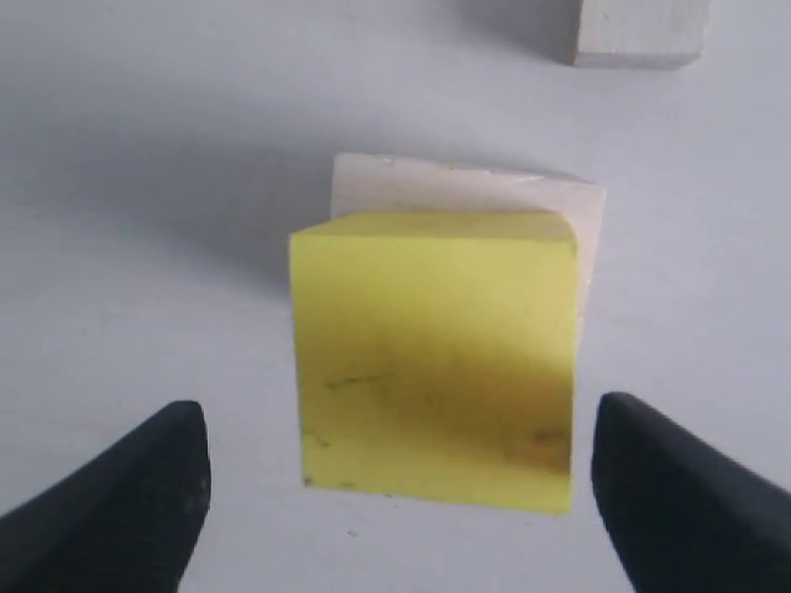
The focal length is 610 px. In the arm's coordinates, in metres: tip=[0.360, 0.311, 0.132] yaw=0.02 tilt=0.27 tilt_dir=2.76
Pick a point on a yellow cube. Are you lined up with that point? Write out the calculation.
Yellow cube: at (435, 320)
Spot straight below the gripper: (413, 416)
Gap right in the image ≈ 0.003 m
Gap up in the image ≈ 0.022 m
Image right, in the arm's axes = (cos(yaw), sin(yaw)) = (cos(0.02), sin(0.02)) = (1.000, 0.020)
Image up, in the arm's axes = (-sin(yaw), cos(yaw)) = (-0.020, 1.000)
Move = gap right × image right + gap up × image up = 0.003 × (1.000, 0.020) + 0.022 × (-0.020, 1.000) = (0.003, 0.022) m
New position = tip + move = (0.360, 0.311) + (0.003, 0.022) = (0.363, 0.333) m
Distance to move = √(0.003² + 0.022²) = 0.022 m
Lined up (within 0.02 m)? 0.022 ≥ 0.02, so no
